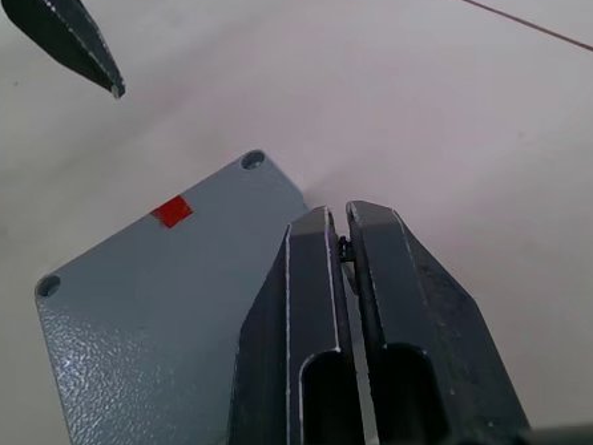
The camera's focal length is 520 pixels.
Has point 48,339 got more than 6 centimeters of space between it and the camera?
yes
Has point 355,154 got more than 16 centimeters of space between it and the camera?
yes
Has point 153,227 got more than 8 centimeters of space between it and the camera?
yes
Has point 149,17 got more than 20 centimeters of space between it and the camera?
yes
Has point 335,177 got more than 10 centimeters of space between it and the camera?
yes
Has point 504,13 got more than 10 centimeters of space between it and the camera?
yes
